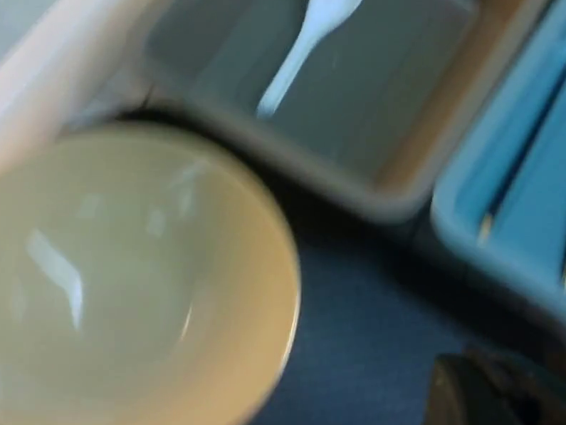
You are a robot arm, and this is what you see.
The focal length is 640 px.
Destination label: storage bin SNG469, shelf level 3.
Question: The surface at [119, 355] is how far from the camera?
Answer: about 0.416 m

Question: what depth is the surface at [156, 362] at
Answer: about 0.416 m

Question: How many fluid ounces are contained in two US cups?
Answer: Two US cups contain 16 US fluid ounces.

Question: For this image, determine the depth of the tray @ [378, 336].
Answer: about 0.463 m

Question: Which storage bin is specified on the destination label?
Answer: The label specifies storage bin SNG469.

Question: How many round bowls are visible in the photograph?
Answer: There is one round bowl visible.

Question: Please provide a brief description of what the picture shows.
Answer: The picture shows a pale yellowish bowl beside a grey container holding a white utensil, with a blue container to the right, all on a dark surface.

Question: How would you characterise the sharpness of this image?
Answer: Blurry and out of focus.

